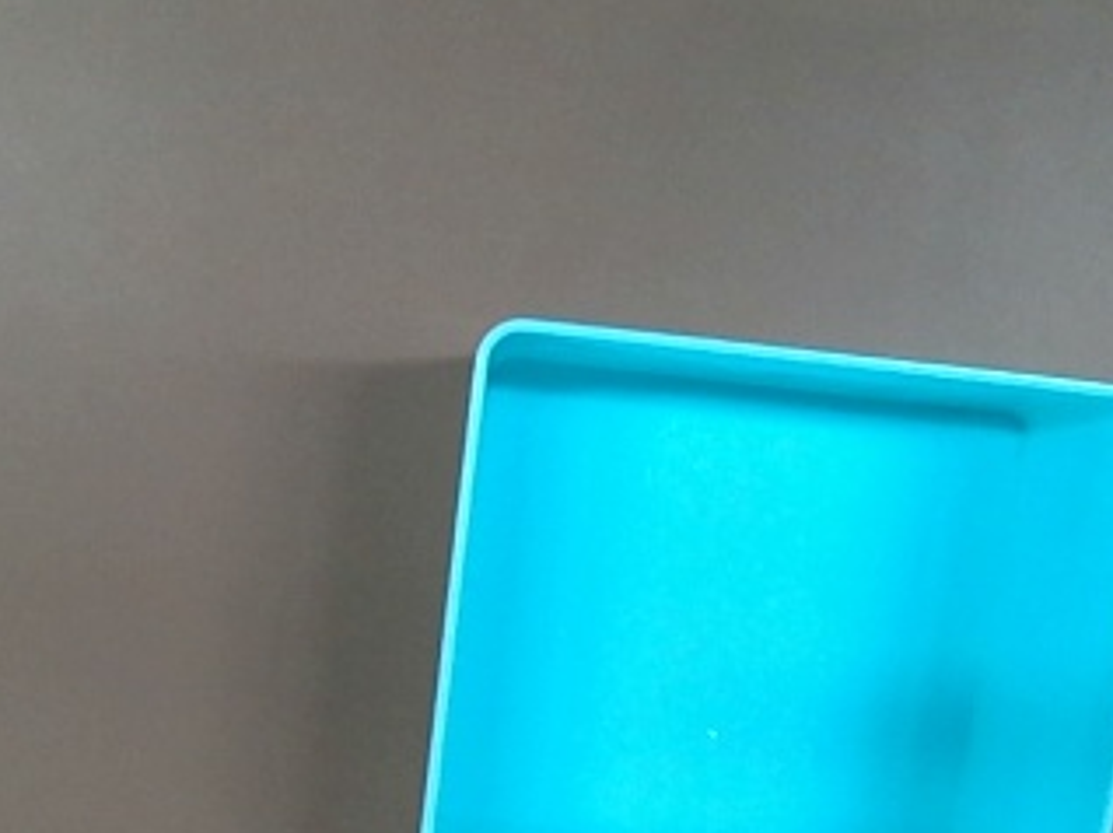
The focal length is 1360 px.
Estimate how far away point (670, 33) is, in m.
0.534
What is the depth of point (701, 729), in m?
0.571
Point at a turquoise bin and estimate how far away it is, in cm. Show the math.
Location: (803, 617)
Edge pixels: (433, 751), (1111, 831)
Size in pixels = sqrt((1111 - 433)^2 + (831 - 751)^2) = 683 px
Physical size: about 25.6 cm
Distance from the camera = focal length * physical size / size in pixels = 1360 * 25.6 / 683 = 51.0 cm
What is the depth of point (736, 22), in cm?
53.3
